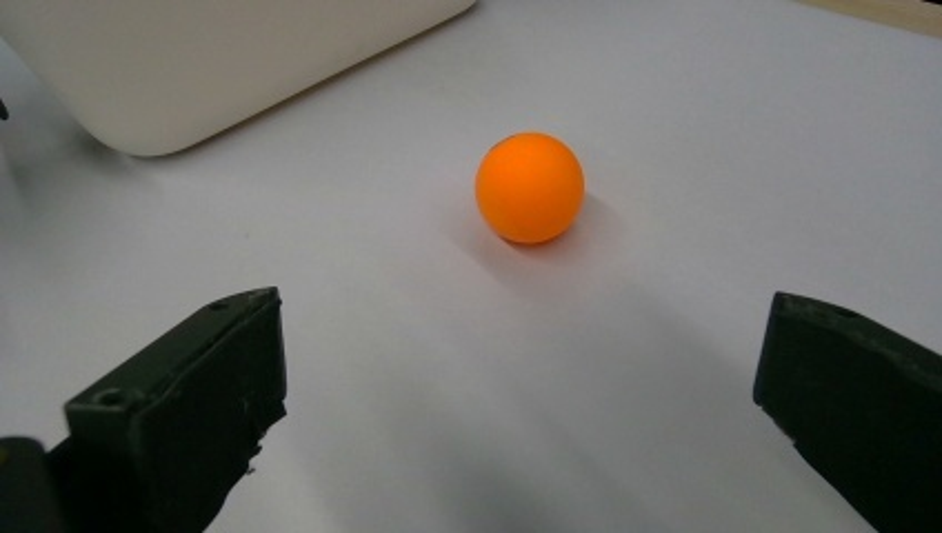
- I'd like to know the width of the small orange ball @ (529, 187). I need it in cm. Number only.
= 3.9
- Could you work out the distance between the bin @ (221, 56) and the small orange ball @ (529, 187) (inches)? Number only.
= 6.3
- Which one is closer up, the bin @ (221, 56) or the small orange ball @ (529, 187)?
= small orange ball
